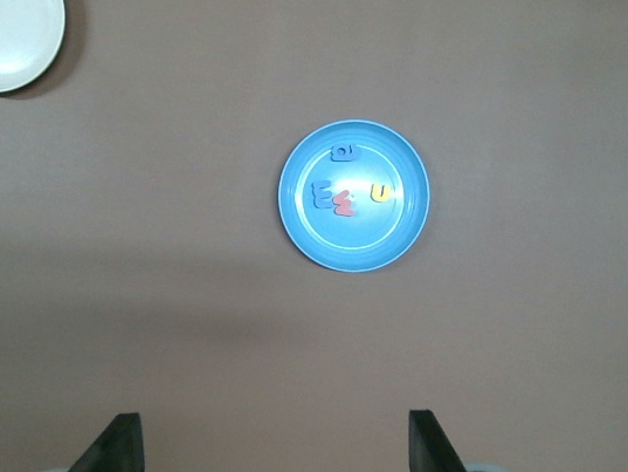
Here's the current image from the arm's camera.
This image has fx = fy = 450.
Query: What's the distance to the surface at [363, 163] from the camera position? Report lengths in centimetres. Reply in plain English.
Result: Maybe 60.9cm.
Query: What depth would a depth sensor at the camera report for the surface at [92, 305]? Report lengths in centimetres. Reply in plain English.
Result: I'd estimate 61.6cm.
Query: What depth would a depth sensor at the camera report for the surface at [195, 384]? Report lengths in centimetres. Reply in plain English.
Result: I'd estimate 62.3cm.
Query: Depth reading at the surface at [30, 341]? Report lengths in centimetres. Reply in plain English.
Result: Looks like 61.7cm.
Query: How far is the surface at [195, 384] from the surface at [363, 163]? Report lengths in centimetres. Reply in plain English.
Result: Roughly 38.2cm in a straight line.
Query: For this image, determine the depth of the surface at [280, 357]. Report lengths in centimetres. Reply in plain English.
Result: Depth: 62.3cm.
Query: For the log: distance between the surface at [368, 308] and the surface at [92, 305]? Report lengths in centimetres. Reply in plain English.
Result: Roughly 38.2cm in a straight line.
